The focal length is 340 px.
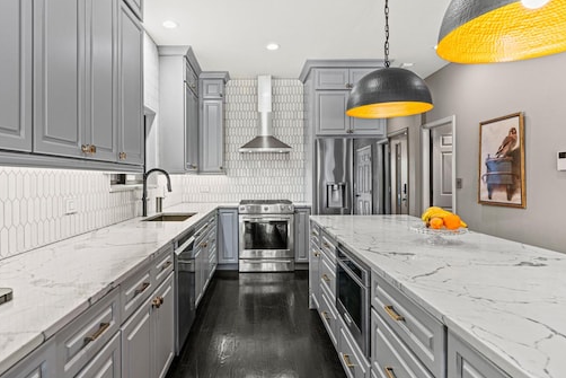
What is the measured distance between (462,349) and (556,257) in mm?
1095

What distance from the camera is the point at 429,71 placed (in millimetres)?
5103

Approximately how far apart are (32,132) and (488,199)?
4.37 metres

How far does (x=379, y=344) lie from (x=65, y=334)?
130 centimetres

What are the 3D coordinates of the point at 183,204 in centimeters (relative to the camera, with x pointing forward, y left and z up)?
(480, 144, -22)

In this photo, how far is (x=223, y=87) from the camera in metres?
4.99

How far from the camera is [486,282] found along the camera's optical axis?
1.32 metres

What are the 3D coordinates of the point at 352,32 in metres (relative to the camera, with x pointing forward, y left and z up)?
(3.61, -0.71, 1.64)

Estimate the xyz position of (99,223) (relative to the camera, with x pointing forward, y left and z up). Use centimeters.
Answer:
(247, 138, -26)

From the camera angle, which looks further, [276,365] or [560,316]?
[276,365]

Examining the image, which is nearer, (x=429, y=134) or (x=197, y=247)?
(x=197, y=247)

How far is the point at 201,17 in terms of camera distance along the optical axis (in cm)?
315

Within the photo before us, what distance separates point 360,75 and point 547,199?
2.43m

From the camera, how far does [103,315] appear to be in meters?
1.21

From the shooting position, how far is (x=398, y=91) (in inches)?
86.4

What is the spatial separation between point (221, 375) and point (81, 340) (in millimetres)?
1459

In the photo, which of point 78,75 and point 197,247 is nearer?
point 78,75

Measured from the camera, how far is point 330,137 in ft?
15.2

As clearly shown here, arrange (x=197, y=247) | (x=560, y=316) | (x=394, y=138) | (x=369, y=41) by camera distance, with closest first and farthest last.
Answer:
(x=560, y=316), (x=197, y=247), (x=369, y=41), (x=394, y=138)

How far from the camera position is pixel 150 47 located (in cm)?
360

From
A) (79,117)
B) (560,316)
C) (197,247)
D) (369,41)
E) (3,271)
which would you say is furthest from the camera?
(369,41)

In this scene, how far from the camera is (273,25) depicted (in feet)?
11.0

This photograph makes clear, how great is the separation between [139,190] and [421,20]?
3.20 metres
